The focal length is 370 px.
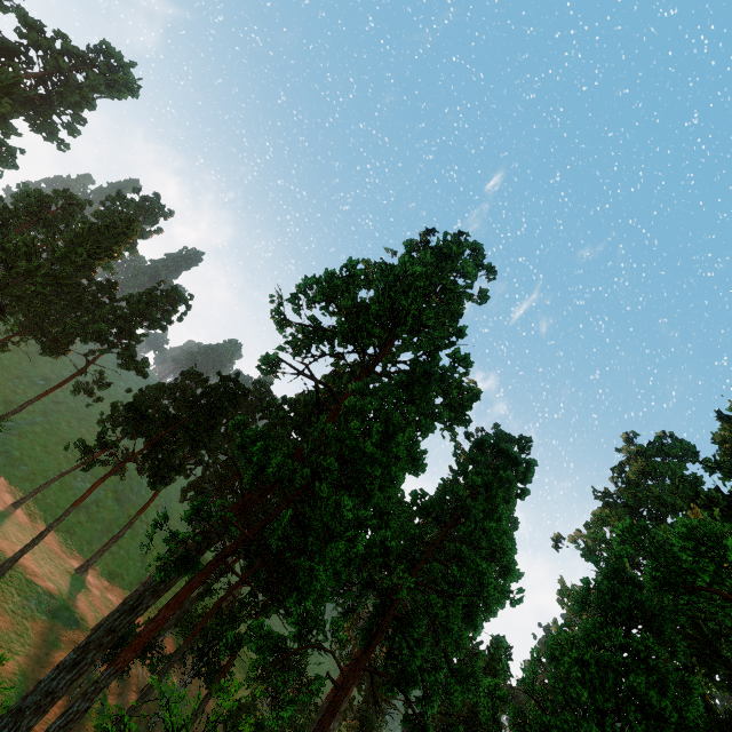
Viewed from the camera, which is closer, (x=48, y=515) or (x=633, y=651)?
(x=633, y=651)

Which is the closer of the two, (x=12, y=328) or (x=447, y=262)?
(x=447, y=262)

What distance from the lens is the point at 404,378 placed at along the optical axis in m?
24.4

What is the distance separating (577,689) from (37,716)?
25469 millimetres

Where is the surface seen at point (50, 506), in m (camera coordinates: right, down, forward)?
(-39.85, 17.72, 46.28)

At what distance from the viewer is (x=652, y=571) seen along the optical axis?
45.4 ft

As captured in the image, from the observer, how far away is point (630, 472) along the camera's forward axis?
48.5m

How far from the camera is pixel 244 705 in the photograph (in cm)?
3375

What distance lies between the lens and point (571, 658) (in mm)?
14609

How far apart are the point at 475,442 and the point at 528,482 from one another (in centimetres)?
431

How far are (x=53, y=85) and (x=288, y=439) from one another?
77437 millimetres

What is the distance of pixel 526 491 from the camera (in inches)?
953

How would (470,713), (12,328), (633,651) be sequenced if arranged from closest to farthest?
(633,651) < (470,713) < (12,328)

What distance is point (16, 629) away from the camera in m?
25.9

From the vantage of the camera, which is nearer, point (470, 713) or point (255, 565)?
point (255, 565)

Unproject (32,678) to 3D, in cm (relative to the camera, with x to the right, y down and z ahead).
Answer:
(-2154, 2021, 2364)

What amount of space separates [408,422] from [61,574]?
39.4m

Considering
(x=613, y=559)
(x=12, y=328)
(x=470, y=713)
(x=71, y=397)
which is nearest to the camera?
(x=470, y=713)

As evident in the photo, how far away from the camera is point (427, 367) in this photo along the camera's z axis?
26531mm

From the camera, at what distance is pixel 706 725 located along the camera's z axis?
437 inches

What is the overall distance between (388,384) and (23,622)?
3211 cm

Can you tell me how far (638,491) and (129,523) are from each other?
211 ft

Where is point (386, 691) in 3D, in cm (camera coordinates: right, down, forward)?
(109, 1775, 1997)
